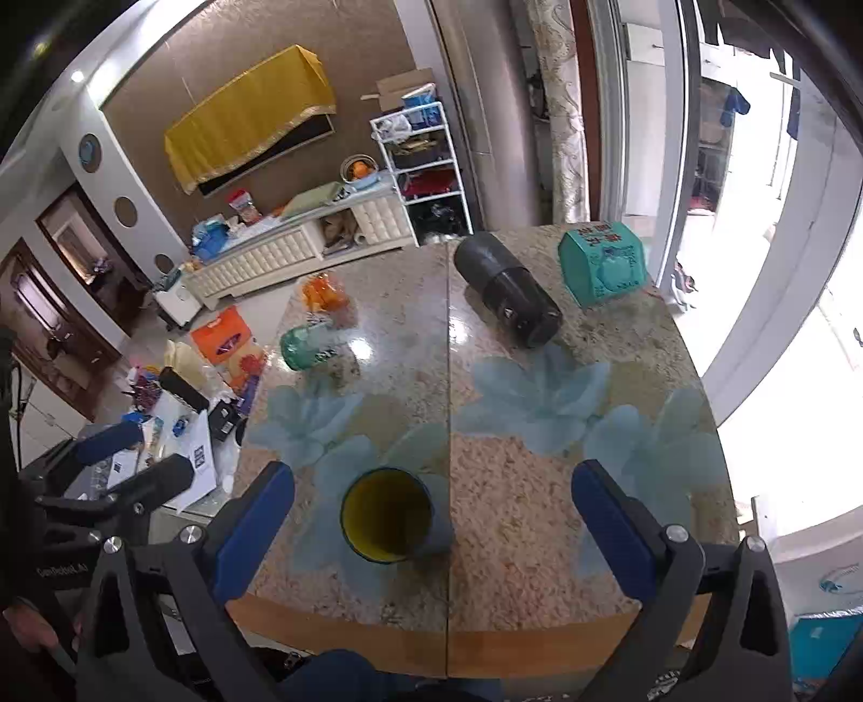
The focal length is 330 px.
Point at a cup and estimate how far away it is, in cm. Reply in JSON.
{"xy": [390, 516], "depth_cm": 30.5}
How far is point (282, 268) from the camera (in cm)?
195.3
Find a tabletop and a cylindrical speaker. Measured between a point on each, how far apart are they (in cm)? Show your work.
Tabletop: pixel (513, 486), depth ≈ 32.0 cm
Cylindrical speaker: pixel (507, 292), depth ≈ 38.0 cm
Gap across the image ≈ 21.2 cm
Depth gap = 38.0 - 32.0 = 6.0 cm
Total distance = sqrt(gap across the image^2 + depth gap^2) = sqrt(21.2^2 + 6.0^2) = 22.0 cm
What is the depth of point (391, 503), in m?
0.299
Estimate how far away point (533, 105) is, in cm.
119.2
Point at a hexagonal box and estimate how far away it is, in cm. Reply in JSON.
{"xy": [602, 265], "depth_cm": 34.6}
